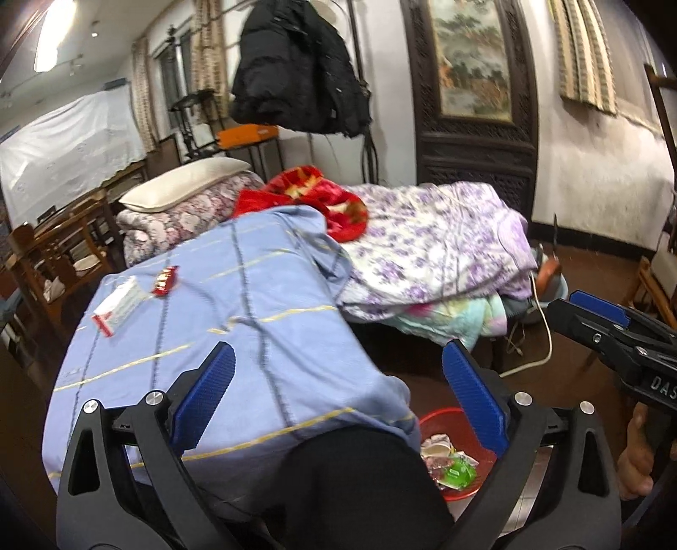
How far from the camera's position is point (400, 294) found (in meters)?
0.554

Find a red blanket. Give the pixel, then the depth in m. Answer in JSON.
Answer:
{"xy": [325, 203], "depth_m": 0.933}

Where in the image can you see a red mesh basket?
[455,466]

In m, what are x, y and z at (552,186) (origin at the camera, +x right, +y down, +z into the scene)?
(1.188, -0.471, 1.037)

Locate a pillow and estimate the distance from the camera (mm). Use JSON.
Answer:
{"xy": [181, 188], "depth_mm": 1021}

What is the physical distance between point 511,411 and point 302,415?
17.5 centimetres

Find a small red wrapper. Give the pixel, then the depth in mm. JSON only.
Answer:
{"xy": [166, 280], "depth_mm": 367}

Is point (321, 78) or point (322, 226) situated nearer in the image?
point (322, 226)

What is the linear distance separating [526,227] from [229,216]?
1.235 m

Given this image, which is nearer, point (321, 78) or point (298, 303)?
point (298, 303)

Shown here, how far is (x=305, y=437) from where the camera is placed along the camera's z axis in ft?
0.616

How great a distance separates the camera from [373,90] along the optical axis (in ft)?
3.949

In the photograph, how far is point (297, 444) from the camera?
18.6 cm

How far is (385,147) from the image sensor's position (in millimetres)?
1370

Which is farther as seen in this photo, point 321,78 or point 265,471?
point 321,78

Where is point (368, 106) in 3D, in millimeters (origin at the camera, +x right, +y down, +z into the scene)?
(136, -774, 1052)

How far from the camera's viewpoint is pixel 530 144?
0.818 meters

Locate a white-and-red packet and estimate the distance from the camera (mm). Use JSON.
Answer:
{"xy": [116, 305], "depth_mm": 302}

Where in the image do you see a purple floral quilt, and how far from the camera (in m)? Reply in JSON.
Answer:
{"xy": [427, 254], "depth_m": 0.596}

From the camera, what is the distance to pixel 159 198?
92.8cm

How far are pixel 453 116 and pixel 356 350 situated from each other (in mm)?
1147

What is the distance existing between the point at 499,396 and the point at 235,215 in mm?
1246

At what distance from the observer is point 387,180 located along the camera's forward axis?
147.2 cm
